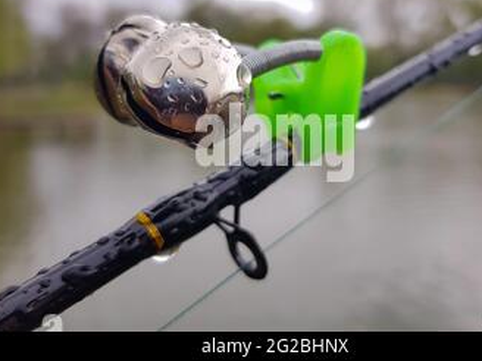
Is it the case that the silver fishing bell near 171,77 lies farther from the camera than the spot at pixel 266,94?
[a] No
[b] Yes
a
Estimate the true distance between the silver fishing bell near 171,77 and the green bell holder near 316,96.
[a] 0.046 metres
[b] 0.024 metres
[c] 0.090 metres
a
What's the as-the-crow-flies distance from the spot at pixel 266,94 to the spot at pixel 303,156? Use m.
0.014 metres
How far away does the spot at pixel 234,244 sit from the point where this was shot?
[a] 0.177 metres
[b] 0.085 metres
a
How far does the camera sit from the green bell holder?
[a] 0.350 metres
[b] 0.191 metres
[c] 0.057 metres
[d] 0.105 metres
b
The spot at pixel 303,156 — depth?
[a] 0.095 metres
[b] 0.192 metres
[c] 0.047 metres
b
